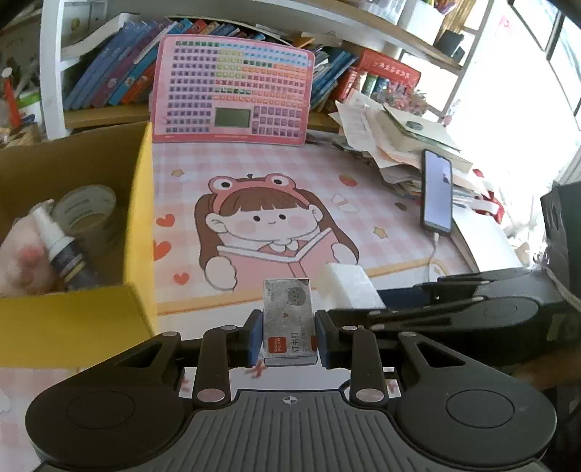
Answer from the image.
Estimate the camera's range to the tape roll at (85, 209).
It's roughly 26.4 centimeters from the lens.
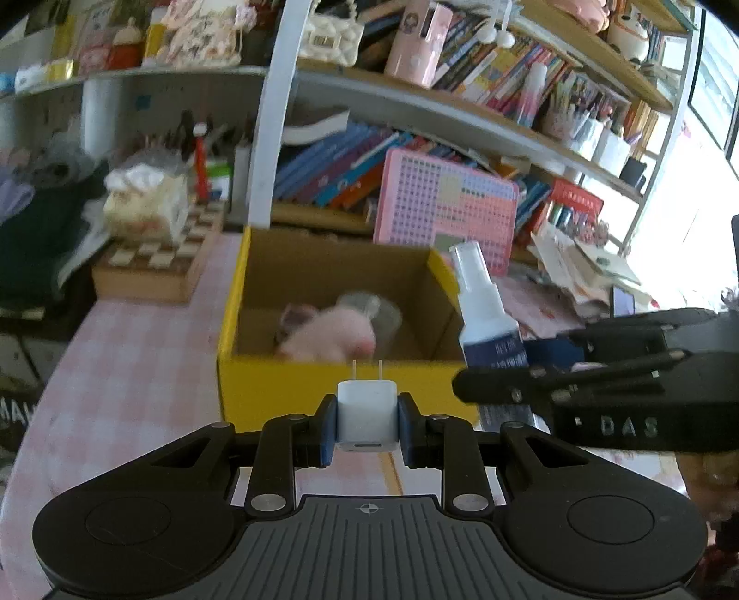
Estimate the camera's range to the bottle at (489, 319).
It's roughly 16.3 centimeters from the lens.
